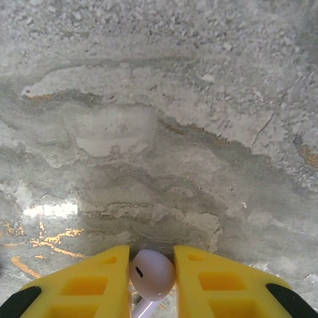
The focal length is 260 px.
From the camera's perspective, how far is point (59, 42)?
0.067m

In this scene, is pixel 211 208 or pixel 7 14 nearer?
pixel 7 14

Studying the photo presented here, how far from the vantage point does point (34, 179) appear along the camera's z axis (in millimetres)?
81

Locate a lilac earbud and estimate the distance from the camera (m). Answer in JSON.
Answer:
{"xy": [152, 275], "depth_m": 0.082}

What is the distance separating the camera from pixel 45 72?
0.070 metres

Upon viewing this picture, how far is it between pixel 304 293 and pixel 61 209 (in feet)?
0.323

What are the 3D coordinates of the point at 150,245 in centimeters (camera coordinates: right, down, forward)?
(-0.3, 3.0, 9.2)

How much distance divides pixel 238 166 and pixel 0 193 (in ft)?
0.253

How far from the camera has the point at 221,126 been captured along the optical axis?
7.7 centimetres

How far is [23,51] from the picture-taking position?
0.067m

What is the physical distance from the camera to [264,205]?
0.287 ft

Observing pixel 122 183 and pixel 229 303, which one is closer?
pixel 229 303

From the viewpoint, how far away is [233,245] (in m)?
0.093

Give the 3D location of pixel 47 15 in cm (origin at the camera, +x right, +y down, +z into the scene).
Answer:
(-2.9, -3.7, 6.5)

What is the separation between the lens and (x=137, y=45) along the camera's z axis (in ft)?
0.224

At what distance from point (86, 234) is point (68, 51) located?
0.059m

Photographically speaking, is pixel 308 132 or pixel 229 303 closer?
pixel 229 303
